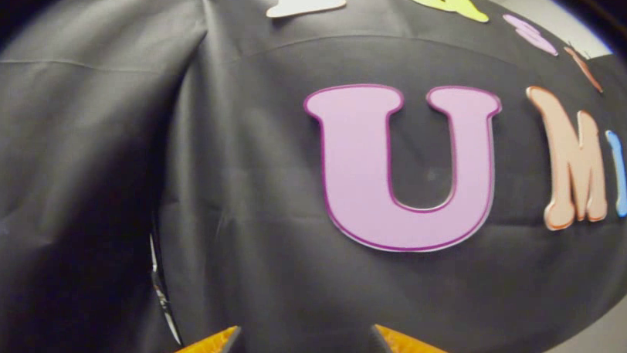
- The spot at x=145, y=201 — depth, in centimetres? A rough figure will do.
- around 30 centimetres
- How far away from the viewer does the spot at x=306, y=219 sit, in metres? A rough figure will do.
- around 0.38 metres
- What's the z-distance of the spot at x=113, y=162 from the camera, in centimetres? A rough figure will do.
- around 24 centimetres
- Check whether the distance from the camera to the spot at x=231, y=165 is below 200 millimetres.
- no
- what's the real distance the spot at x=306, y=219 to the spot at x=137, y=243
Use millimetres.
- around 260 millimetres
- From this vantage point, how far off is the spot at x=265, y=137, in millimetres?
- around 411 millimetres
